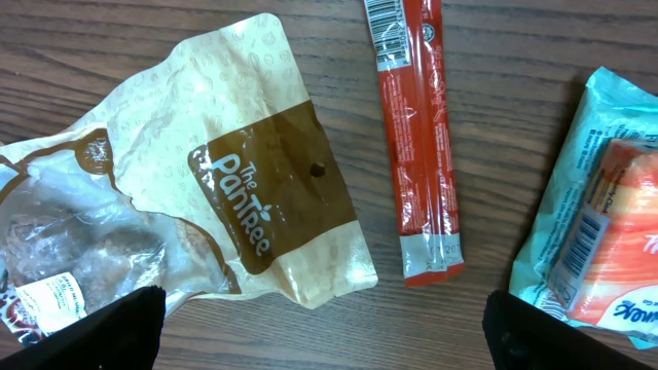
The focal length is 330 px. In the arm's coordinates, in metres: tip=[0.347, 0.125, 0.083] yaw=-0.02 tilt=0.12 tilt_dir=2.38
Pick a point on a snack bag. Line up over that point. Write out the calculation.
Snack bag: pixel (405, 21)
Spot straight below the gripper: (341, 194)
Gap right in the picture ~ 0.025 m
Gap up in the picture ~ 0.083 m
Picture right, in the arm's axes = (cos(yaw), sin(yaw)) = (cos(-0.02), sin(-0.02)) = (1.000, -0.020)
Picture up, in the arm's axes = (-sin(yaw), cos(yaw)) = (0.020, 1.000)
Move = gap right * picture right + gap up * picture up = 0.025 * (1.000, -0.020) + 0.083 * (0.020, 1.000) = (0.027, 0.083) m
Goal = tip + move = (0.347, 0.125) + (0.027, 0.083) = (0.374, 0.208) m
Distance to move = sqrt(0.027**2 + 0.083**2) = 0.087 m
Lined up before moving (within 0.02 m)? 0.087 >= 0.02, so no
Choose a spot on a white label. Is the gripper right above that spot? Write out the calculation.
White label: pixel (572, 267)
Spot straight below the gripper: (341, 194)
Gap right in the picture ~ 0.099 m
Gap up in the picture ~ -0.015 m
Picture right, in the arm's axes = (cos(yaw), sin(yaw)) = (cos(-0.02), sin(-0.02)) = (1.000, -0.020)
Picture up, in the arm's axes = (-sin(yaw), cos(yaw)) = (0.020, 1.000)
Move = gap right * picture right + gap up * picture up = 0.099 * (1.000, -0.020) + (-0.015) * (0.020, 1.000) = (0.099, -0.017) m
Goal = tip + move = (0.347, 0.125) + (0.099, -0.017) = (0.446, 0.108) m
Distance to move = sqrt(0.099**2 + (-0.017)**2) = 0.100 m
Lined up (within 0.02 m)? 0.100 >= 0.02, so no
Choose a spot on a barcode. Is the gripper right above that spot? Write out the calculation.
Barcode: pixel (392, 37)
Spot straight below the gripper: (341, 194)
Gap right in the picture ~ 0.020 m
Gap up in the picture ~ 0.075 m
Picture right, in the arm's axes = (cos(yaw), sin(yaw)) = (cos(-0.02), sin(-0.02)) = (1.000, -0.020)
Picture up, in the arm's axes = (-sin(yaw), cos(yaw)) = (0.020, 1.000)
Move = gap right * picture right + gap up * picture up = 0.020 * (1.000, -0.020) + 0.075 * (0.020, 1.000) = (0.022, 0.075) m
Goal = tip + move = (0.347, 0.125) + (0.022, 0.075) = (0.369, 0.200) m
Distance to move = sqrt(0.022**2 + 0.075**2) = 0.078 m
Lined up (within 0.02 m)? 0.078 >= 0.02, so no
